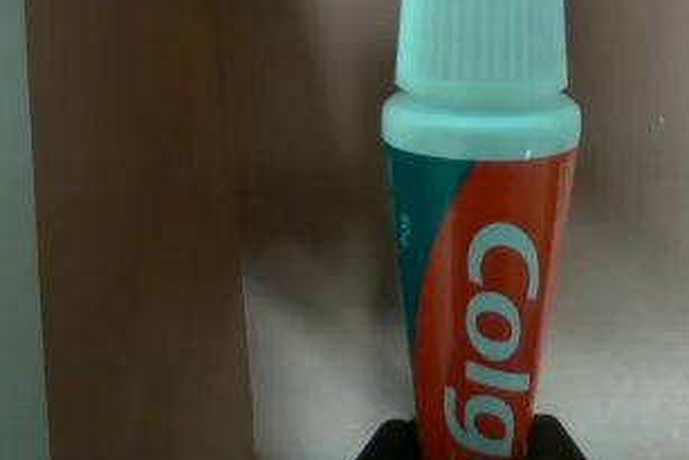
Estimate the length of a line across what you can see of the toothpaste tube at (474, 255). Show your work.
Actual size ≈ 1.6 cm
Edge pixels: (398, 255), (555, 255)
Size in the image = 555 − 398 = 157 px
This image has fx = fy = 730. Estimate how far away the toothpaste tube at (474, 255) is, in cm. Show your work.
Distance from the camera = focal length × actual size / size in the image = 730 × 1.6 / 157 = 7.4 cm
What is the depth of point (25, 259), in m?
0.07
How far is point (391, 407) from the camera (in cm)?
15.4
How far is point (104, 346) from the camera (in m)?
0.09
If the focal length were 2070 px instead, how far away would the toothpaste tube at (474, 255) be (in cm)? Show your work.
Distance from the camera = focal length × actual size / size in the image = 2070 × 1.6 / 157 = 21.1 cm
